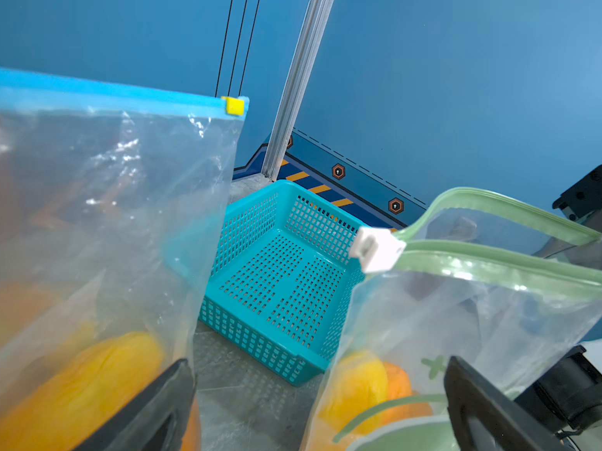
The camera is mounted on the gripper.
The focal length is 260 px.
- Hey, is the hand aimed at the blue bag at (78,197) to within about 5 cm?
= no
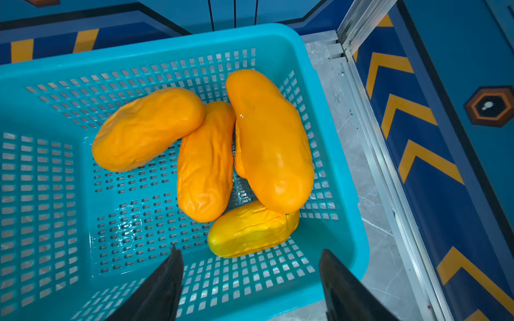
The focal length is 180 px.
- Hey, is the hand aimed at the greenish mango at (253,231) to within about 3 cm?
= no
